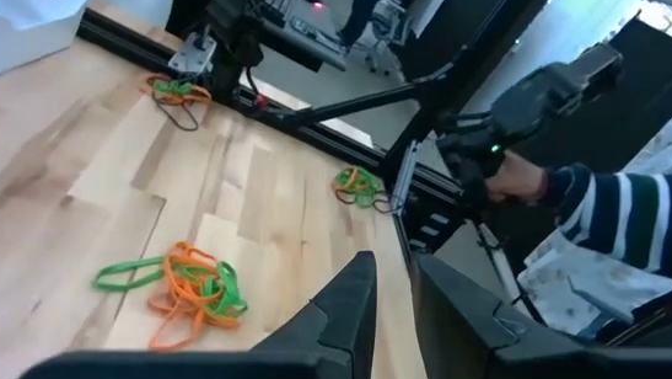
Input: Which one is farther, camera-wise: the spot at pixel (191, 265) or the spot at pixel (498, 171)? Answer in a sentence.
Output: The spot at pixel (498, 171) is the farther one.
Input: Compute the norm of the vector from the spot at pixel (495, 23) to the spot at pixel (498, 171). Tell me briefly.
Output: ~30.3 cm
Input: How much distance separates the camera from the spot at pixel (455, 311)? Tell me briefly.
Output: Around 7.0 cm.
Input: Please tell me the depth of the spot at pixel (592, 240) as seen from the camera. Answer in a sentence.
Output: That's 48.7 cm.
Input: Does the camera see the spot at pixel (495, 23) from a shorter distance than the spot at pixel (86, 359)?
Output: No
